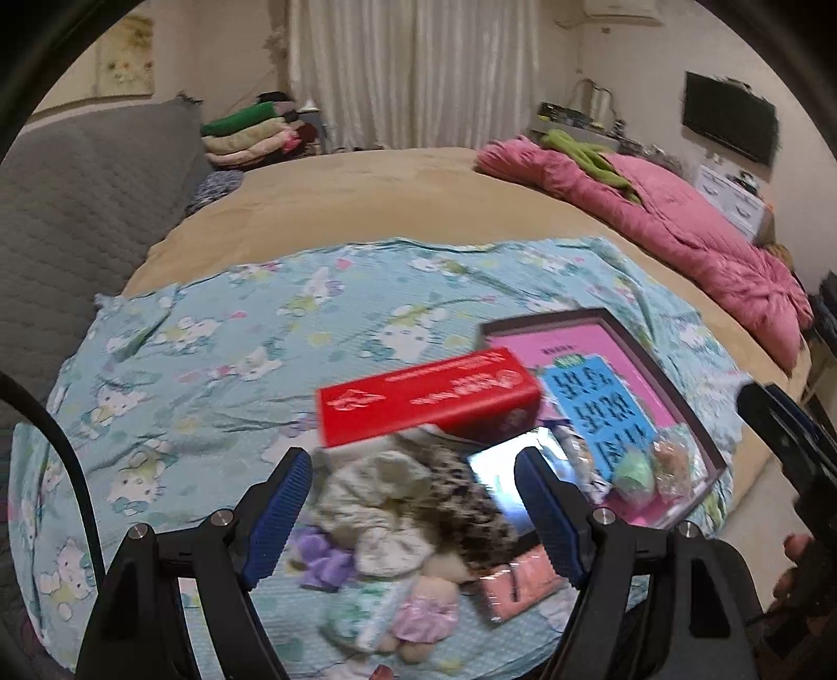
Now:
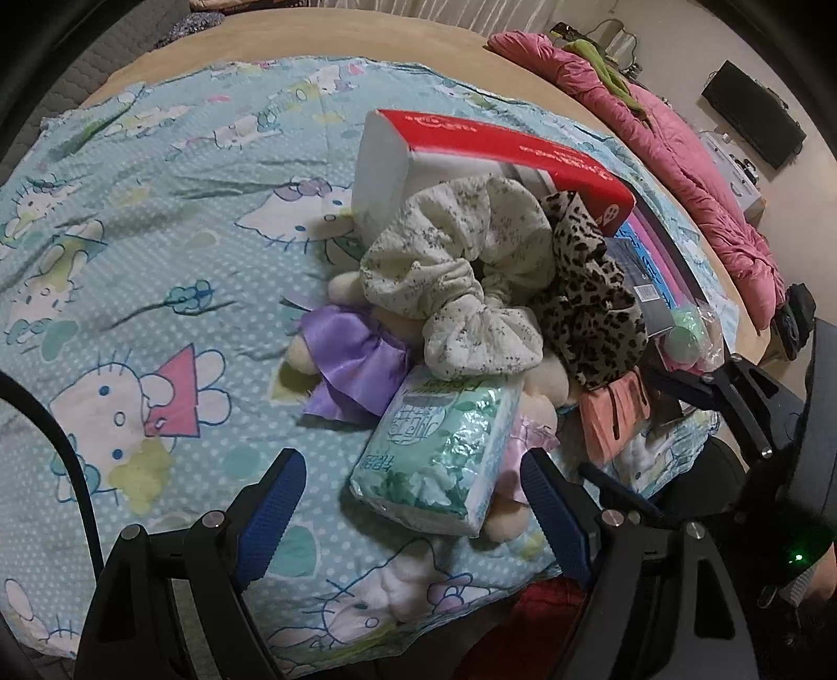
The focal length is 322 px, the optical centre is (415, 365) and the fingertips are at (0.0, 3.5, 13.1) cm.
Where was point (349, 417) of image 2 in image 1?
[325, 586]
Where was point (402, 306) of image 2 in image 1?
[340, 534]
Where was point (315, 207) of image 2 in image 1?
[311, 440]
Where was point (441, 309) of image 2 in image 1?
[359, 537]
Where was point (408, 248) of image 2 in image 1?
[332, 508]
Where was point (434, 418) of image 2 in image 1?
[353, 595]
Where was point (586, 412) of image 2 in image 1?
[482, 585]
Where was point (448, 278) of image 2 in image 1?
[357, 522]
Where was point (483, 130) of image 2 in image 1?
[390, 393]
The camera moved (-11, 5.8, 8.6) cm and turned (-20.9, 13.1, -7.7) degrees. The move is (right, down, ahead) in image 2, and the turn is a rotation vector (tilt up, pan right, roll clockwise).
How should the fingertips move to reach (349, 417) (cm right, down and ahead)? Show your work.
Same point in image 1: (325, 586)
Lens distortion: too large to triangulate
Depth by eye ≈ 14.0 cm
Right of the camera = (x − centre x) × depth / focal length = (349 − 415) × 14.0 / 322 = -2.9 cm
Down from the camera = (y − centre y) × depth / focal length = (417 − 365) × 14.0 / 322 = 2.3 cm
Offset = (right, down, depth) − fingertips = (-2.9, 2.3, 14.0) − (0.0, 3.5, 13.1) = (-2.9, -1.2, 0.9) cm
If I closed now, would that point be between the fingertips? maybe
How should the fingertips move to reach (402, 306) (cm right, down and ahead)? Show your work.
Same point in image 1: (340, 534)
Lens distortion: too large to triangulate
Depth by eye ≈ 12.8 cm
Right of the camera = (x − centre x) × depth / focal length = (402 − 415) × 12.8 / 322 = -0.5 cm
Down from the camera = (y − centre y) × depth / focal length = (306 − 365) × 12.8 / 322 = -2.3 cm
Offset = (right, down, depth) − fingertips = (-0.5, -2.3, 12.8) − (0.0, 3.5, 13.1) = (-0.5, -5.8, -0.3) cm
If I closed now, would that point be between the fingertips? no
